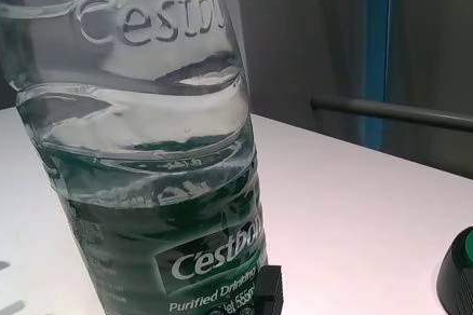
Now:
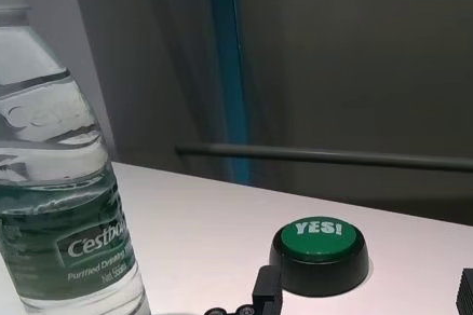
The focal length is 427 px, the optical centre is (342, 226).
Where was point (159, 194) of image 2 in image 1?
[293, 157]
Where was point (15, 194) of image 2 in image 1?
[92, 172]
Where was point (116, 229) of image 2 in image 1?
[247, 235]
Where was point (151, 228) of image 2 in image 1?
[283, 200]
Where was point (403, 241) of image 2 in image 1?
out of view
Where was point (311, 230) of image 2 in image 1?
out of view
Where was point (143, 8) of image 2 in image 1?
out of view
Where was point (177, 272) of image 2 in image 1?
[312, 270]
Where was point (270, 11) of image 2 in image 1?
out of view
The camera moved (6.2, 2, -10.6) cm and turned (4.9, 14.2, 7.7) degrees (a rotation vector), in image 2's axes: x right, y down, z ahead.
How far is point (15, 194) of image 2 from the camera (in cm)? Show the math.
Match in image 1: (92, 172)
Lens distortion: small
Corrected for the turn = (92, 172) rotated by (-4.9, -14.2, -7.7) degrees = (-80, 250)
Shift in x = -80 - 15 = -95 px
Pixels from centre = -80 - 342 = -422 px
Depth = (focal length * move right - pixels from centre * move ahead) / shift = (427 * 6.2 - (-422) * (-10.6)) / (-95) = (2647.4 - 4473.2) / (-95) = -1825.8 / (-95) = 19.2 cm
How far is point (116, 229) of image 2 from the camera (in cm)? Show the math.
Match in image 1: (247, 235)
Lens distortion: small
Corrected for the turn = (247, 235) rotated by (-4.9, -14.2, -7.7) degrees = (131, 296)
Shift in y = 296 - 229 = 67 px
Pixels from centre = 296 - 226 = 70 px
Depth = (focal length * move down - pixels from centre * move ahead) / shift = (427 * 2 - 70 * (-10.6)) / 67 = (854 - (-742)) / 67 = 1596 / 67 = 23.8 cm
